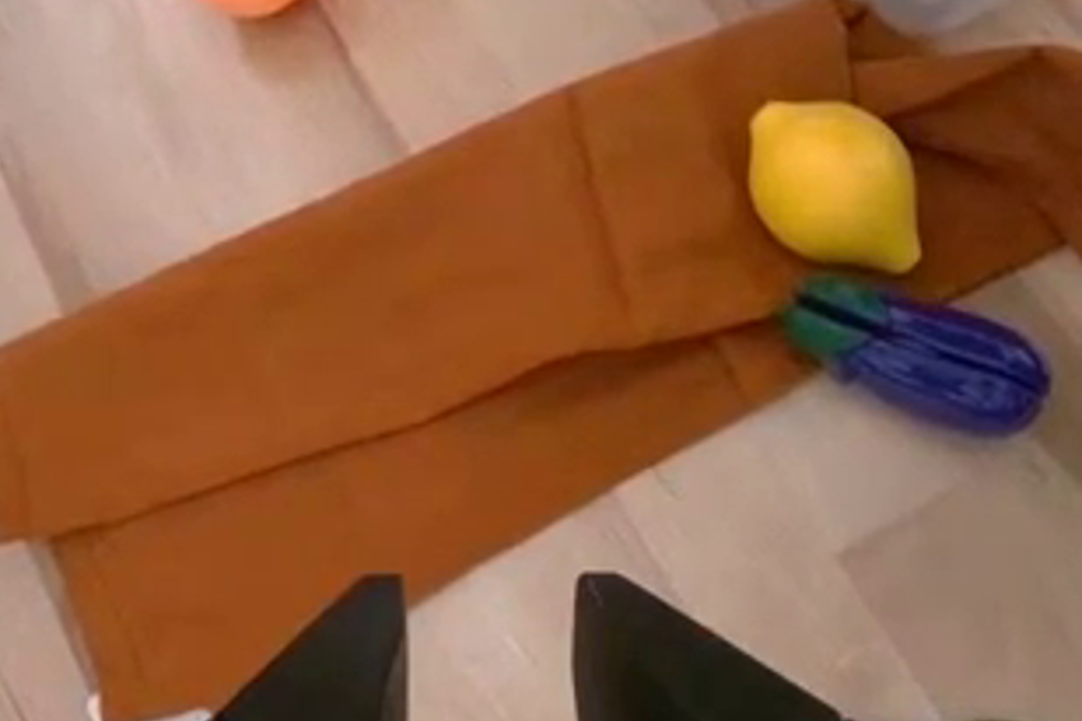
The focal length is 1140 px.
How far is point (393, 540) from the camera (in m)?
0.37
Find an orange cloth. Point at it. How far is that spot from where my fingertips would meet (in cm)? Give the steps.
Where the fingertips would meet: pixel (507, 622), depth ≈ 10.9 cm
Orange cloth: pixel (323, 414), depth ≈ 37.9 cm
Ahead = object depth - fingertip depth = 37.9 - 10.9 = 27.0 cm
Right of the fingertips ≈ -3.5 cm
Down from the fingertips ≈ -2.3 cm
Straight-line distance = √(ahead² + right² + down²) = √(27.0² + (-3.5)² + (-2.3)²) = 27.3 cm
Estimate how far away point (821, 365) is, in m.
0.35
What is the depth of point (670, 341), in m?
0.36
